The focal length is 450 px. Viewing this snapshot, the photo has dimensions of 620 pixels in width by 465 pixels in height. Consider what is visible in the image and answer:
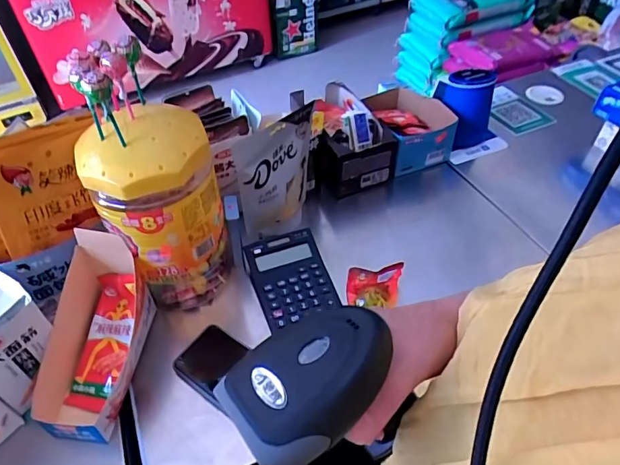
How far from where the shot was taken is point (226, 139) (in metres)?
0.613

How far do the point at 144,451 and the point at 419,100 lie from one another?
711 mm

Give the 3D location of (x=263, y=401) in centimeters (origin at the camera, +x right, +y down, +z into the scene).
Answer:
(-2.2, 8.1, 21.3)

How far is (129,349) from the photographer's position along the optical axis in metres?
0.502

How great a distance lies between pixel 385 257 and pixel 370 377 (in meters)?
0.441

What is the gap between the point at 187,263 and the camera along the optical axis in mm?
534

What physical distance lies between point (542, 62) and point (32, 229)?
2162 mm

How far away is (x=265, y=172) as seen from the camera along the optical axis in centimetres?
59.2

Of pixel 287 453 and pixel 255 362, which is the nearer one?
pixel 287 453

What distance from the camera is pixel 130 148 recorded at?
437 millimetres

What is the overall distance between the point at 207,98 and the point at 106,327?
0.394 m

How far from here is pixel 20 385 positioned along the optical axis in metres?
0.473

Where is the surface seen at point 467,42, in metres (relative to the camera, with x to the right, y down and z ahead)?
(0.712, -0.864, 2.097)

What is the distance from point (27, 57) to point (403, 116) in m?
2.372

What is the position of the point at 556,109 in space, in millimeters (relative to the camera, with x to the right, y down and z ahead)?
(479, -240, 911)

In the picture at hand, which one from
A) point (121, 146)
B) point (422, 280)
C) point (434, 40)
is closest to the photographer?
point (121, 146)

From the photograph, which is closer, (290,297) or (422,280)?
(290,297)

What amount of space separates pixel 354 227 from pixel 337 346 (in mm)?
495

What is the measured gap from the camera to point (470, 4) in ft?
7.032

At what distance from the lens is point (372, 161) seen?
0.724 meters

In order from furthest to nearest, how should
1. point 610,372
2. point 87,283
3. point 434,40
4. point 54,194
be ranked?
point 434,40, point 87,283, point 54,194, point 610,372

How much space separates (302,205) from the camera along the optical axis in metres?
0.730

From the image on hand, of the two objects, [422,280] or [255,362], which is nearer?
[255,362]
